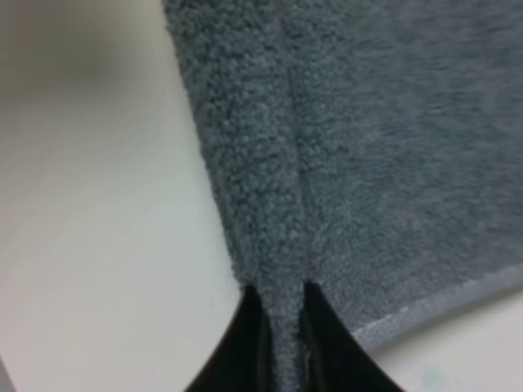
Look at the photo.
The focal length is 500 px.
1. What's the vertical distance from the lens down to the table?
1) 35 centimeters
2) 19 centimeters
2) 19 centimeters
